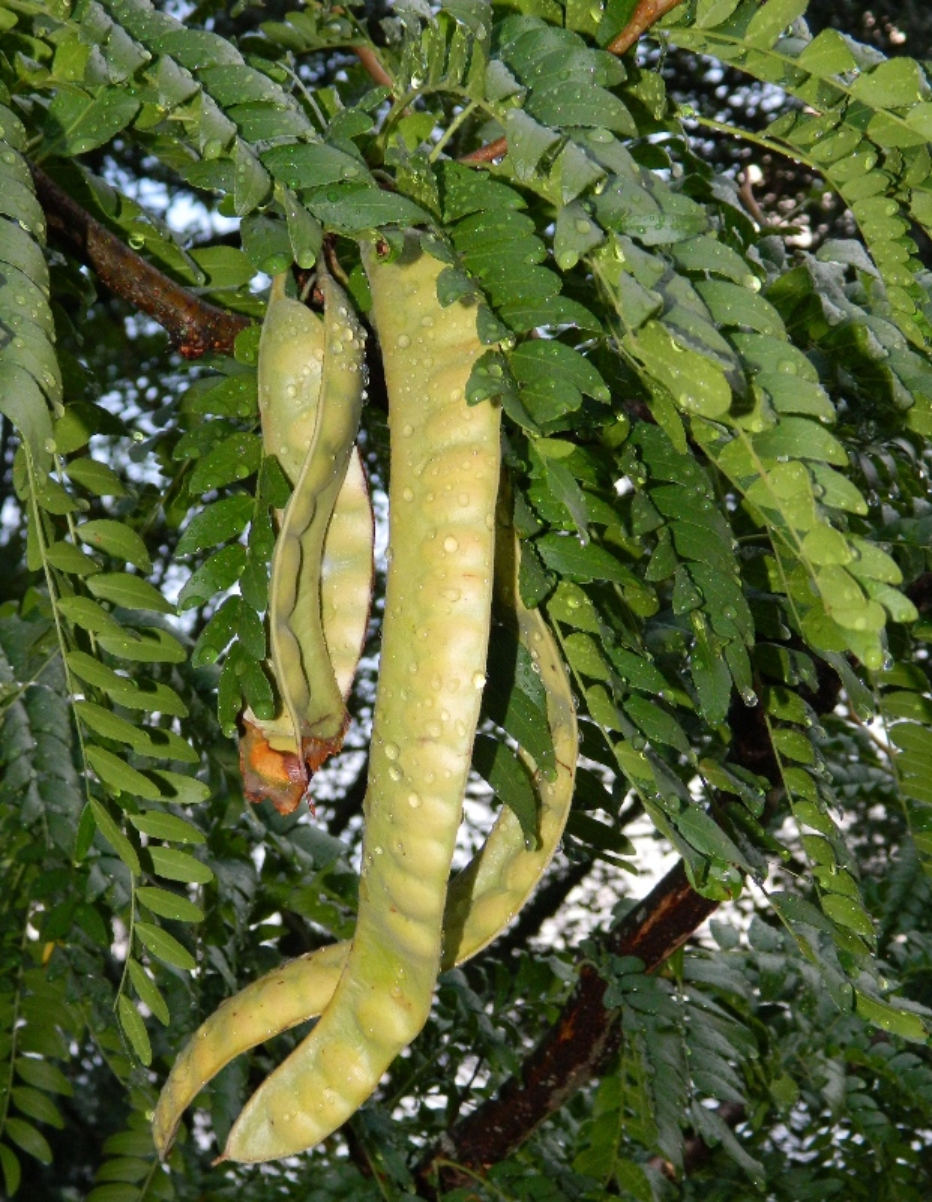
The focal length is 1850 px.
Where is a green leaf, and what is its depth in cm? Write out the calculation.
Pixel: (363, 209)
Opposite edges: (308, 204), (428, 213)
Span in the image = √((428 − 308)² + (213 − 204)²) = 120 px
Actual span ≈ 2.9 cm
Distance from the camera = focal length × actual span ÷ span in the image = 1850 × 2.9 ÷ 120 = 44.7 cm
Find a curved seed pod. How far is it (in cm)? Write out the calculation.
Pixel: (405, 712)
Opposite edges: (330, 1132), (435, 261)
Span in the image = √((435 − 330)² + (1132 − 261)²) = 877 px
Actual span ≈ 20.5 cm
Distance from the camera = focal length × actual span ÷ span in the image = 1850 × 20.5 ÷ 877 = 43.2 cm
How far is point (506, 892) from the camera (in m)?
0.48
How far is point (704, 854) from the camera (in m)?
0.48
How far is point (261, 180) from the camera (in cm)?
44.5
